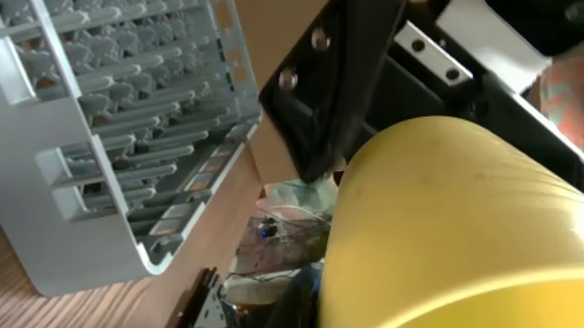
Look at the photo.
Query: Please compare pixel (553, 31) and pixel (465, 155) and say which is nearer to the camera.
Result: pixel (465, 155)
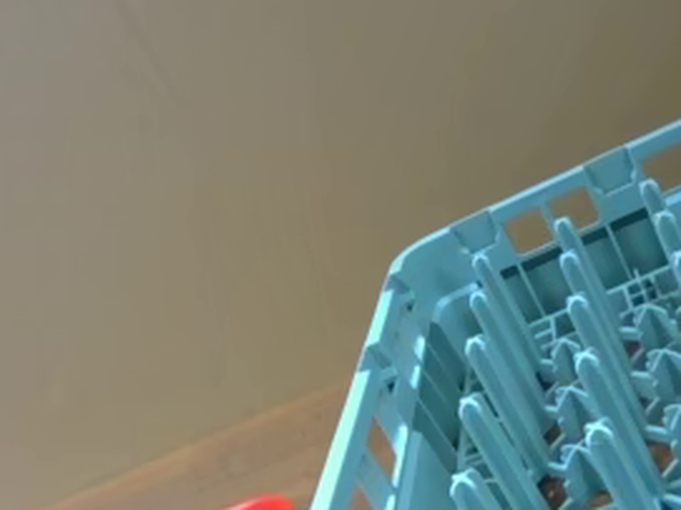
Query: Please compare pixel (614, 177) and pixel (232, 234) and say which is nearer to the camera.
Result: pixel (614, 177)
